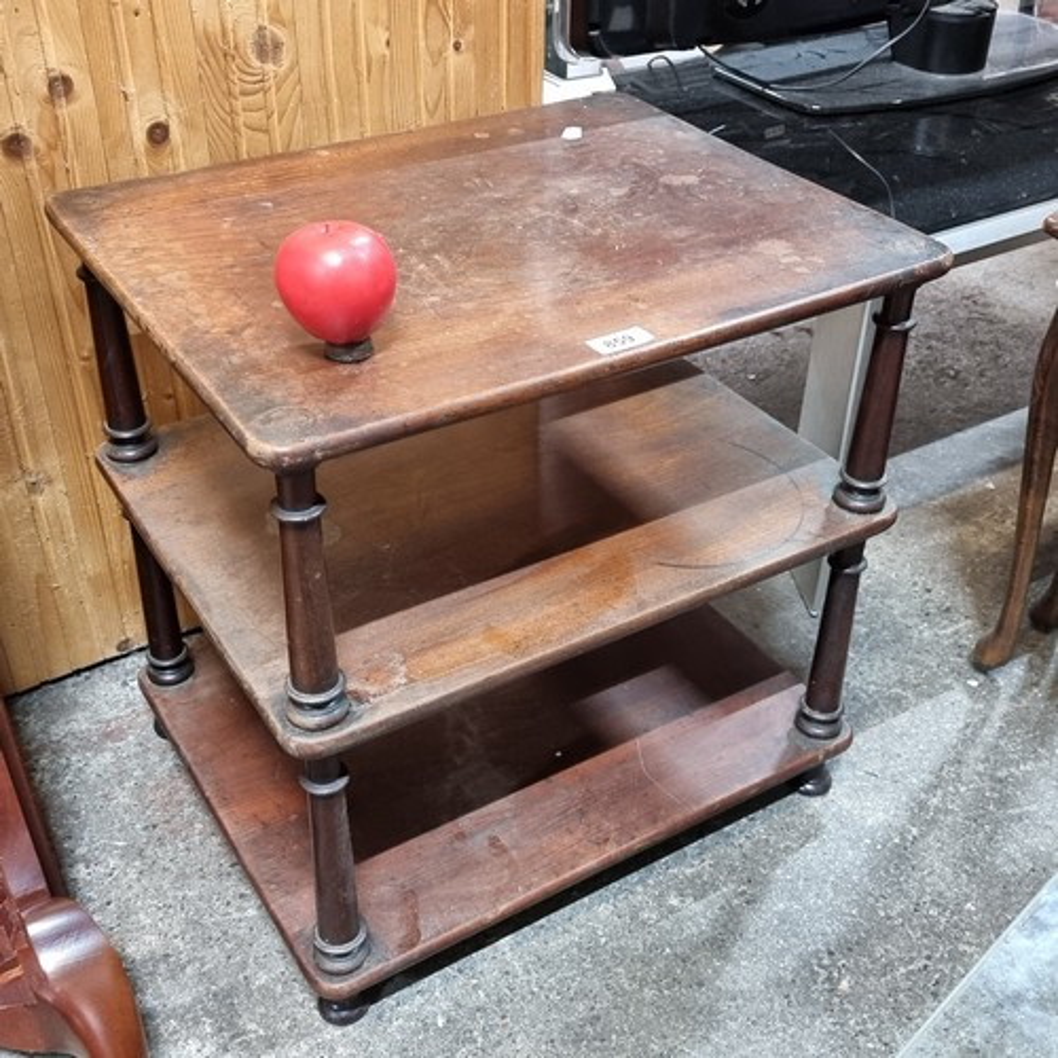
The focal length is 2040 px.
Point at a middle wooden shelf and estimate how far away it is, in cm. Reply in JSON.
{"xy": [494, 540], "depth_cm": 155.4}
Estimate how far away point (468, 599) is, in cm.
146.6
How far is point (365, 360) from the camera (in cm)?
132.0
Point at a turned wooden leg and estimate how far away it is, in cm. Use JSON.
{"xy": [855, 500], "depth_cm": 154.1}
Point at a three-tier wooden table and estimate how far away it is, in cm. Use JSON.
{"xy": [481, 511], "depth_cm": 159.8}
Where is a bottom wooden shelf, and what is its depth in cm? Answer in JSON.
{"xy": [498, 788], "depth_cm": 165.4}
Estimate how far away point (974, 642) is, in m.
1.902
